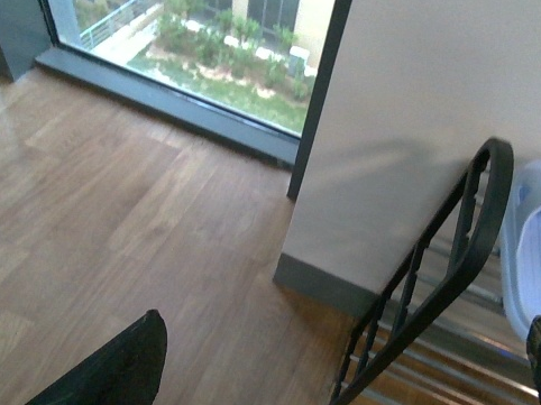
<question>What is the Euclidean distance between the spot at pixel (196, 220) and the grey baseboard located at (321, 283)? Measure in millimetres.</question>
<answer>330 mm</answer>
<question>What is the Euclidean distance between the spot at pixel (113, 67) and the spot at pixel (205, 310)? Measure in millimetres.</question>
<answer>768 mm</answer>
<question>What is the Euclidean distance between the spot at pixel (93, 229) and the spot at pixel (146, 305)? Measure in millimetres.</question>
<answer>222 mm</answer>
